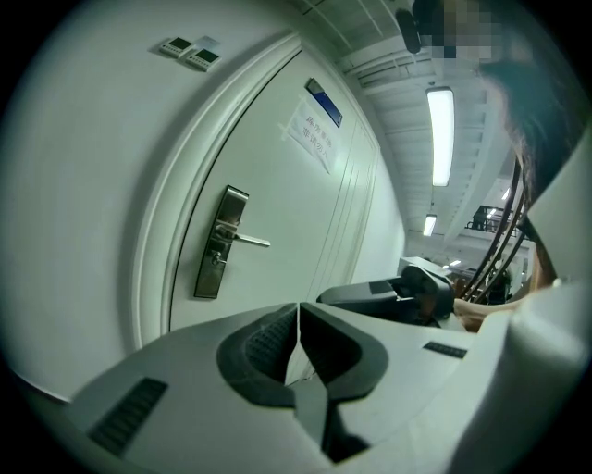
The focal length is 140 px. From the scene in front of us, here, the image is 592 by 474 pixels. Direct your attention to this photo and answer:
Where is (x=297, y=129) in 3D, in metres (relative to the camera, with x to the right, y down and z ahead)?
(0.002, -0.413, 0.457)

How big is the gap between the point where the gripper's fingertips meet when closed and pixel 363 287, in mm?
63

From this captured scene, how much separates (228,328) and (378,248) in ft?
5.331

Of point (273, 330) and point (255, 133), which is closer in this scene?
point (273, 330)

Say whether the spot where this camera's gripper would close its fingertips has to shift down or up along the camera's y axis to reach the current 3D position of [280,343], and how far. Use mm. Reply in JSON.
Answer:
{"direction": "down", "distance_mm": 18}

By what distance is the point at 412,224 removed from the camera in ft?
10.161

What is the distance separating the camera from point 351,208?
81.8 cm

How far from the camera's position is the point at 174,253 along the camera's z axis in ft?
0.921

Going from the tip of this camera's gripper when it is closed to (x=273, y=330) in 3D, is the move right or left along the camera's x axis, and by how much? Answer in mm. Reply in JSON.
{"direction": "left", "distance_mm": 22}

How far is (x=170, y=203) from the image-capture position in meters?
0.252

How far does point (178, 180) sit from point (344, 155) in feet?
2.506

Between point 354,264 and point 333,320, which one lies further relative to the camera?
point 354,264

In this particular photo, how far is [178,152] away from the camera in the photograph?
0.763ft

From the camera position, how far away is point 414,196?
2040mm

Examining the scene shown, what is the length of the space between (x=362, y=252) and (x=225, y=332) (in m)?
1.139

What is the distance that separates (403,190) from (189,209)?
2.862 metres

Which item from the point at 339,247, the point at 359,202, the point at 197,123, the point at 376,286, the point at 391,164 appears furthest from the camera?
the point at 391,164

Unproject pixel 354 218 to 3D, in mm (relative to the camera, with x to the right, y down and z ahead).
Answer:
(375, -123, 862)

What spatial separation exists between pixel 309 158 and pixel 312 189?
0.413ft

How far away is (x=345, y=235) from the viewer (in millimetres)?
810

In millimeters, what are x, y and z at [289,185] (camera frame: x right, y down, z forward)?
(-24, -185, 485)

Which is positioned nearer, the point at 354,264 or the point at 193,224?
the point at 193,224

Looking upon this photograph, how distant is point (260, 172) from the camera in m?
0.401

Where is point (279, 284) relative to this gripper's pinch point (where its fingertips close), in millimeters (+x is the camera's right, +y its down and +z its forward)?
(-74, 133, 417)

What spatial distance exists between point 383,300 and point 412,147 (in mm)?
2015

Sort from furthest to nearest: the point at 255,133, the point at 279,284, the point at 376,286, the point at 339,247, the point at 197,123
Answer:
the point at 339,247, the point at 279,284, the point at 255,133, the point at 197,123, the point at 376,286

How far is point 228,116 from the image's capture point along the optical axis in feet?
0.969
